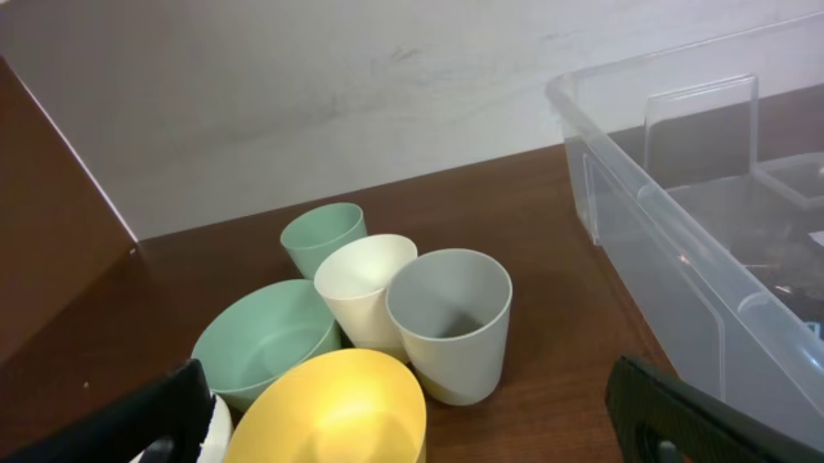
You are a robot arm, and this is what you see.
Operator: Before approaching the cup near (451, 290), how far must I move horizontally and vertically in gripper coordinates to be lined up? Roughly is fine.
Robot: Right: 0.03 metres, down: 0.09 metres.
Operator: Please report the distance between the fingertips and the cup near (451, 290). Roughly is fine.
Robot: 0.20 metres.
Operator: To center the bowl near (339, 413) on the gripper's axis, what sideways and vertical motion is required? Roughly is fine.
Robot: Left: 0.05 metres, down: 0.17 metres.
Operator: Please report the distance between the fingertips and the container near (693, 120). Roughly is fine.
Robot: 0.44 metres.
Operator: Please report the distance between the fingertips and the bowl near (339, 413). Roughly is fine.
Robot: 0.22 metres.
